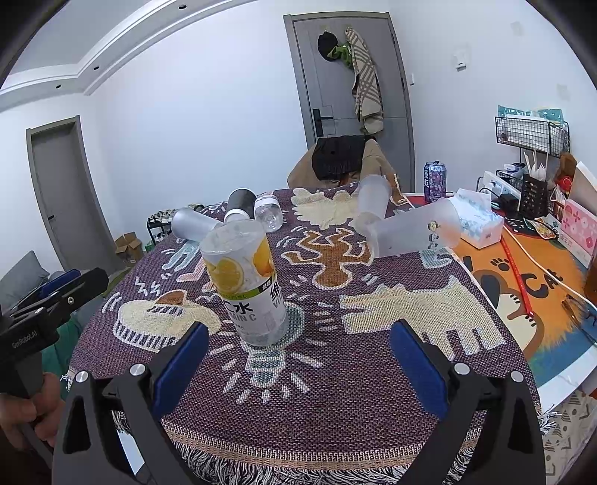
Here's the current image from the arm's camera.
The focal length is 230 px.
**Which is closer: the spot at (127,313), the spot at (239,295)?**
spot at (239,295)

**ok so the spot at (171,429) and the spot at (297,288), which one is further away from the camera in this shot**
spot at (297,288)

**Depth-wise, how much farther is the spot at (327,318) than the spot at (366,368), in cm? A rough figure will do.**
7

